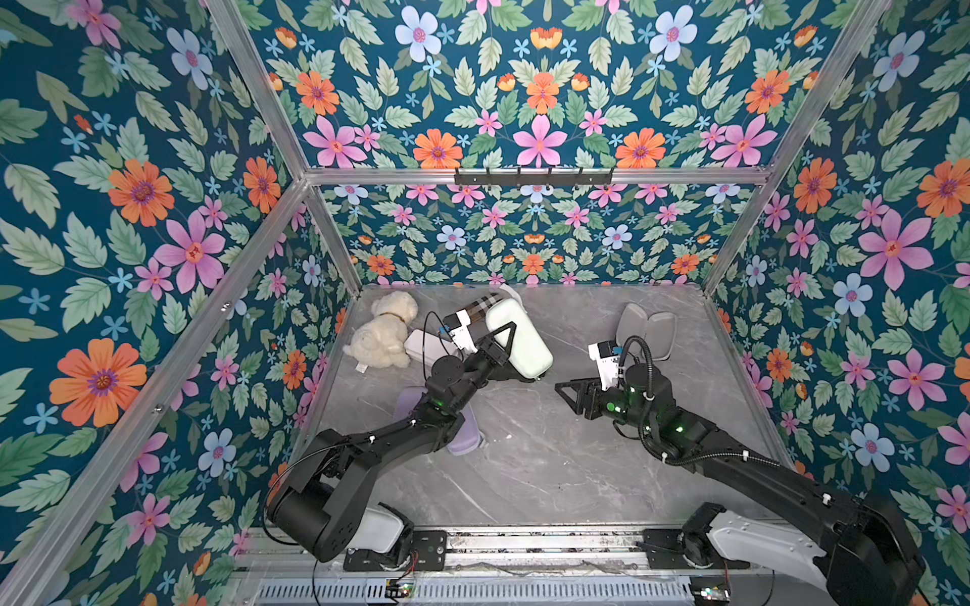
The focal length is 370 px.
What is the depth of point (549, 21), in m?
0.712
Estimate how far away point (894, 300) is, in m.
0.669
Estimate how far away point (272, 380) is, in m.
0.867
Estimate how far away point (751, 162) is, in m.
0.940
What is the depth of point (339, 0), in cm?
68.8
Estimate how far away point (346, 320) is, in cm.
121.3
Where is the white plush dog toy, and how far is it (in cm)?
(378, 340), 98.1 cm
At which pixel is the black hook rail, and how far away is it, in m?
(550, 179), 0.943 m
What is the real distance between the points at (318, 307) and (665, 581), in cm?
106.7
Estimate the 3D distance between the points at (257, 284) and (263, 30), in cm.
50.4
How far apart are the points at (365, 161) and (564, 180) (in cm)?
50.5
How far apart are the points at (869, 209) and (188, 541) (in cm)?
139.1
